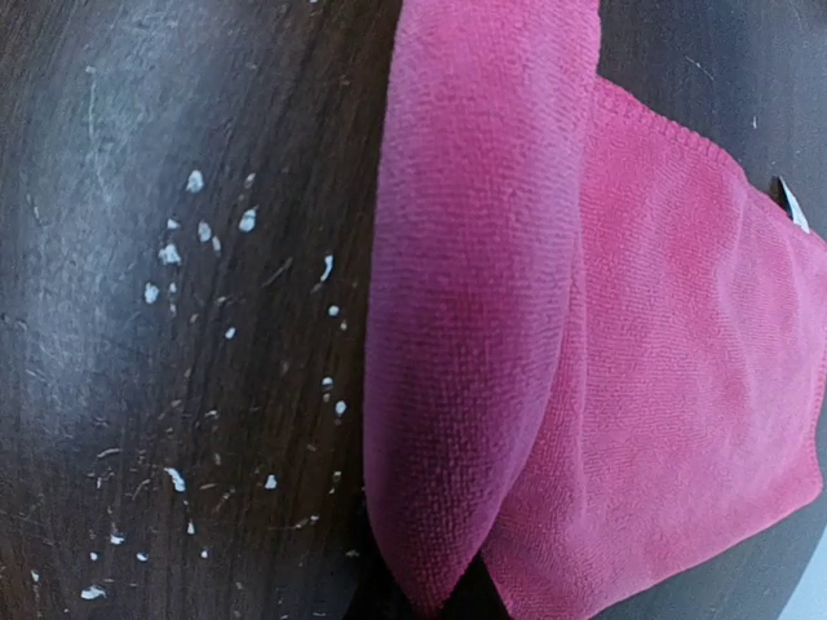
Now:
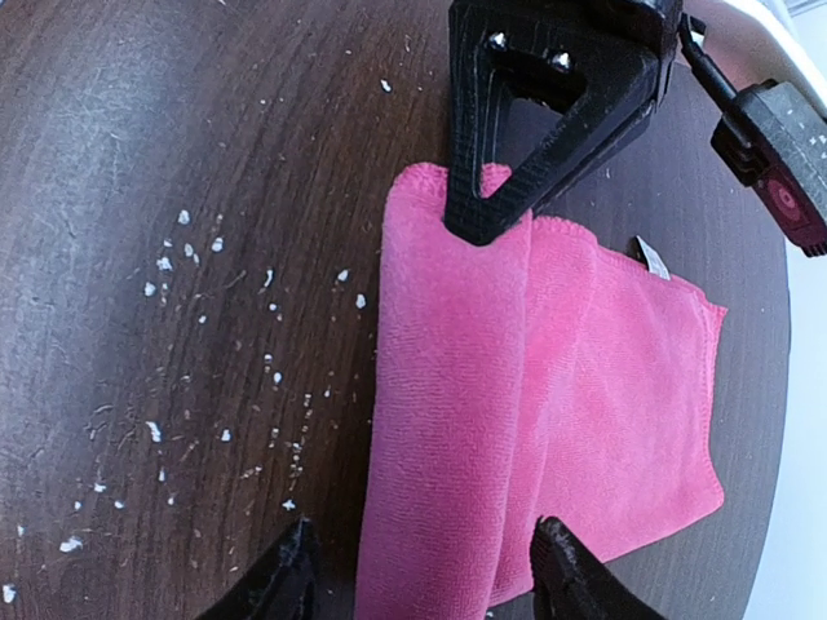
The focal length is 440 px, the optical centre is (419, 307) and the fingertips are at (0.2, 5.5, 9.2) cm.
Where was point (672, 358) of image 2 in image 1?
[804, 329]
